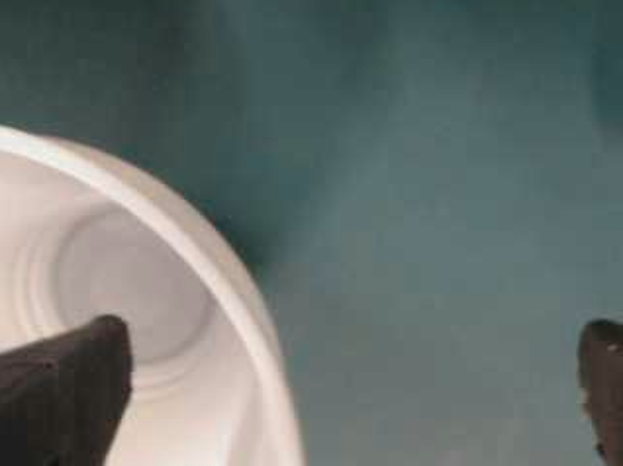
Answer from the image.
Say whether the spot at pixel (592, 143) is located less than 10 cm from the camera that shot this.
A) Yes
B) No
B
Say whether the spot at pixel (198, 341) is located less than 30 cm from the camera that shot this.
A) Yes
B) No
A
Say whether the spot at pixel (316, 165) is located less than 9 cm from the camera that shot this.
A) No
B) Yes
A
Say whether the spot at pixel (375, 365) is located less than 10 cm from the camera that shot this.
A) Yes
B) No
B
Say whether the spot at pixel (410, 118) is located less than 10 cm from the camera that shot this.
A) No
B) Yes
A
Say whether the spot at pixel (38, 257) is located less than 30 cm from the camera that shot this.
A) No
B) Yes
B
